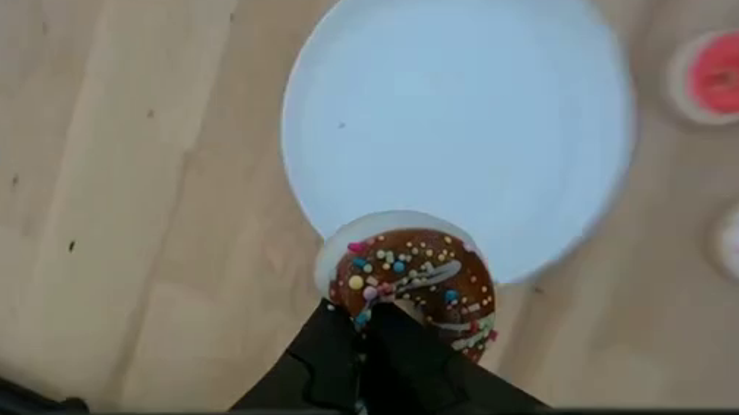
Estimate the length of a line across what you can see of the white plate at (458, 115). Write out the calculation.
Actual span ≈ 19.2 cm
Opposite edges: (295, 65), (630, 151)
Span in pixels = √((630 - 295)² + (151 - 65)²) = 346 px
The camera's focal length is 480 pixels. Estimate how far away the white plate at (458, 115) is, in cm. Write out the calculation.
Distance = focal length × actual span / span in pixels = 480 × 19.2 / 346 = 26.6 cm
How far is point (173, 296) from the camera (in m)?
0.334
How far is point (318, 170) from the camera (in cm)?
28.6
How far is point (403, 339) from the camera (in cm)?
7.9
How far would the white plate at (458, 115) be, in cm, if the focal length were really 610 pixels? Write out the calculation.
Distance = focal length × actual span / span in pixels = 610 × 19.2 / 346 = 33.8 cm
